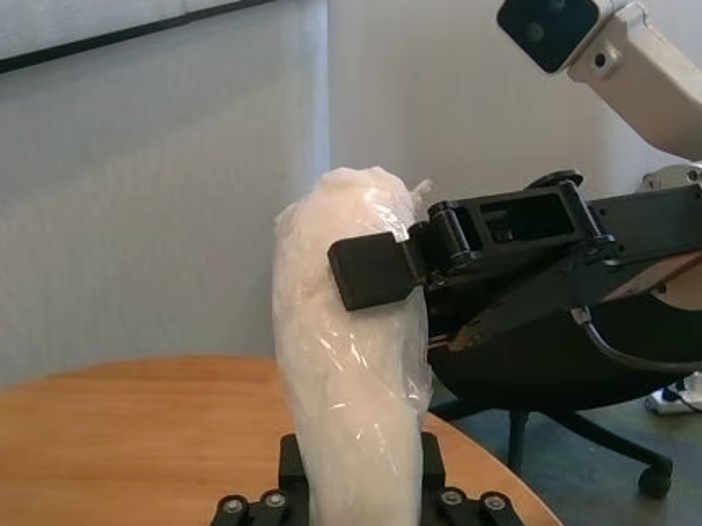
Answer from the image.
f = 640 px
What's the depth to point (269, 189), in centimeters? 108.2 cm
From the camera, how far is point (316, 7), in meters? 1.165 m
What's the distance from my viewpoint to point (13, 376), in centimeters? 62.4 cm
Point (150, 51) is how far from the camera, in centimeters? 76.1 cm
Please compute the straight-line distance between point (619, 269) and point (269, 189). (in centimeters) 90.9 cm
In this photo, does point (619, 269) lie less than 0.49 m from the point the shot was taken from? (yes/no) yes
